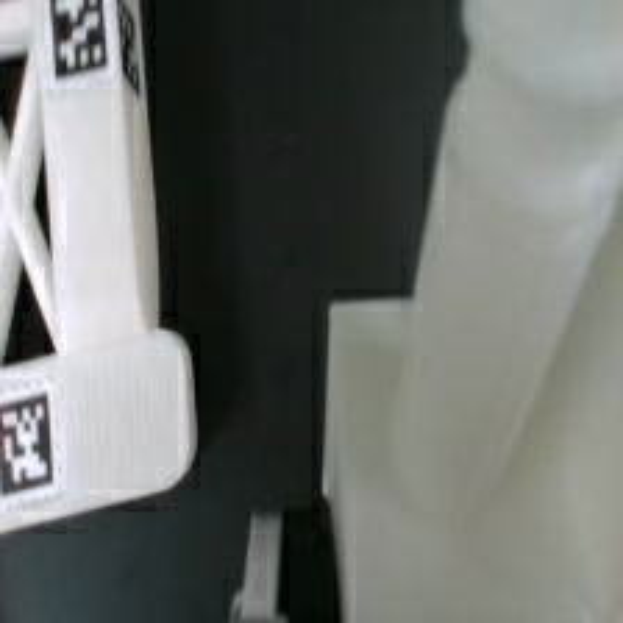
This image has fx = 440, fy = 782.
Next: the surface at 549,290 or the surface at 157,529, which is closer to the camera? The surface at 549,290 sits closer.
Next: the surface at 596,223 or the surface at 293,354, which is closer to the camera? The surface at 596,223 sits closer.
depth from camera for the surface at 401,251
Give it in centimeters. Close to 19.8 cm.
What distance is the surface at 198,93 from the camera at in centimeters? 19.7 cm from the camera.
